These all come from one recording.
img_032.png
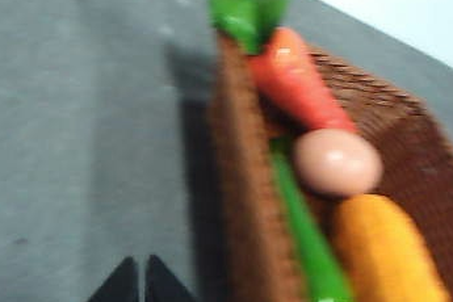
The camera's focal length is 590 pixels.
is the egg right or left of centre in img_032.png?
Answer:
Right.
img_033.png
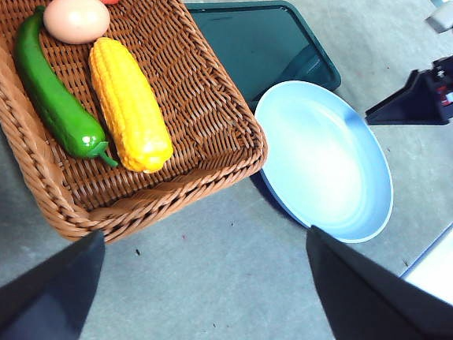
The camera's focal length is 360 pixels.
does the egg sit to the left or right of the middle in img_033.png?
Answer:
Left.
